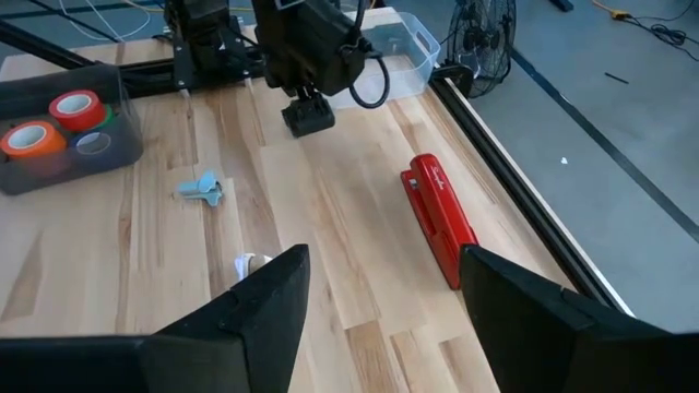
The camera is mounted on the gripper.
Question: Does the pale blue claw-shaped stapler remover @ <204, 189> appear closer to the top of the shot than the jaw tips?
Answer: Yes.

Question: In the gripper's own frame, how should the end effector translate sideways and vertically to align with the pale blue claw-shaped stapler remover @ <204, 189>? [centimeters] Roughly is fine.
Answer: Left: 21cm, then down: 9cm.

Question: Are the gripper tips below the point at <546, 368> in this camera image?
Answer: No.

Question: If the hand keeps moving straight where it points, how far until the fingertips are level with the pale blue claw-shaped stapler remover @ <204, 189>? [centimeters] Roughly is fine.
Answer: Approx. 33cm.

